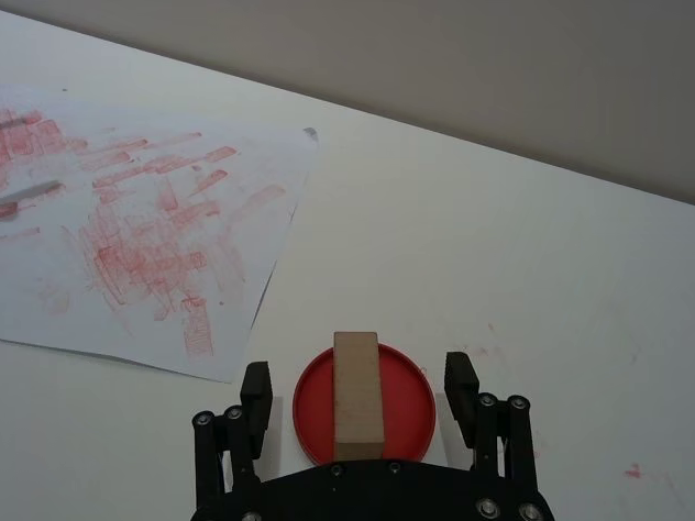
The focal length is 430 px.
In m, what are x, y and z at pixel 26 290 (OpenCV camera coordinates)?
(-0.171, 0.016, 0.229)

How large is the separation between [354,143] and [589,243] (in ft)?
0.571

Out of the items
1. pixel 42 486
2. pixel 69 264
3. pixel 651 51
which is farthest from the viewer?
pixel 651 51

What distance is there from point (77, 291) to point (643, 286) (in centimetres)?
33.0

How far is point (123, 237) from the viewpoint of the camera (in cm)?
25.2

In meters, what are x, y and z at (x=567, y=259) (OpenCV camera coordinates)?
(0.139, 0.000, 0.270)

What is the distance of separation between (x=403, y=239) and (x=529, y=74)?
166mm

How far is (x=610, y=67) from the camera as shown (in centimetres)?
29.7

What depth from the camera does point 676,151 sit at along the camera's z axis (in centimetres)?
32.3

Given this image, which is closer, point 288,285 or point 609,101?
point 288,285

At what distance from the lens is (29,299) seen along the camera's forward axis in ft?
0.741

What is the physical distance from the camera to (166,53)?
1.294ft

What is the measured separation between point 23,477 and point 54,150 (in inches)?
8.09

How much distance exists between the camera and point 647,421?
21.8 centimetres

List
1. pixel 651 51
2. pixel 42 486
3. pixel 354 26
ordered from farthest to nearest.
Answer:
pixel 354 26 → pixel 651 51 → pixel 42 486

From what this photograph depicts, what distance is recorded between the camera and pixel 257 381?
0.163 metres

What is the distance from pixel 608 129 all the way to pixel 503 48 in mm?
103

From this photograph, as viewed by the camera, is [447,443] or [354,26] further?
[354,26]

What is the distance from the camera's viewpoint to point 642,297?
25.9 cm

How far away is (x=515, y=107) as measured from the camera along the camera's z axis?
1.094 feet

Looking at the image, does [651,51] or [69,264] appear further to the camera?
[651,51]

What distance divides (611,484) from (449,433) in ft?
0.259

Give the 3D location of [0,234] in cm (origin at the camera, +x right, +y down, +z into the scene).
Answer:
(-19.9, -1.5, 24.7)
